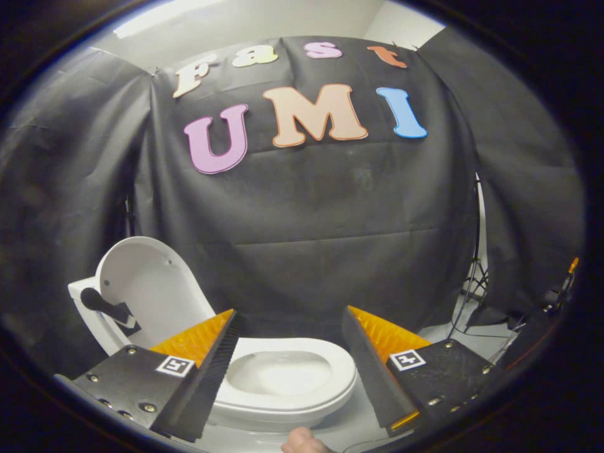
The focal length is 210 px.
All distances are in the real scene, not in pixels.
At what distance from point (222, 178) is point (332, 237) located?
0.46m

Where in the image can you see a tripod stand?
(473, 276)

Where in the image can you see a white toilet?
(285,383)

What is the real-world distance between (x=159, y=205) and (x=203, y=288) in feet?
1.43

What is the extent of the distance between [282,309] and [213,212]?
483 millimetres

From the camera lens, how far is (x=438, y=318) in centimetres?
80.8

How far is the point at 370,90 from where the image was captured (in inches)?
23.46

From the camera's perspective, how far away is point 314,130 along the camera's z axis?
0.63m

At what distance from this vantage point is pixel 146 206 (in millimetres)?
634

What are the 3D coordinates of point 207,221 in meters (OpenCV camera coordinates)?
(-0.348, -0.026, 0.711)

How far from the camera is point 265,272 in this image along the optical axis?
2.305 ft

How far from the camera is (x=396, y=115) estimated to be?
601 mm

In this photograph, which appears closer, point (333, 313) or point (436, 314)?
point (333, 313)

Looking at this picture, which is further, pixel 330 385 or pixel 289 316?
pixel 289 316

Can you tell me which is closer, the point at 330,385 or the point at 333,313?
the point at 330,385

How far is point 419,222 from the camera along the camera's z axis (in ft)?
2.08

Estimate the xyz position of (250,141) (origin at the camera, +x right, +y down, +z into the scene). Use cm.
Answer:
(-18.1, -35.0, 66.6)

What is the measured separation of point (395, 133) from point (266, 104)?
1.583 feet

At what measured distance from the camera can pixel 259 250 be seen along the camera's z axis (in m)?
0.70
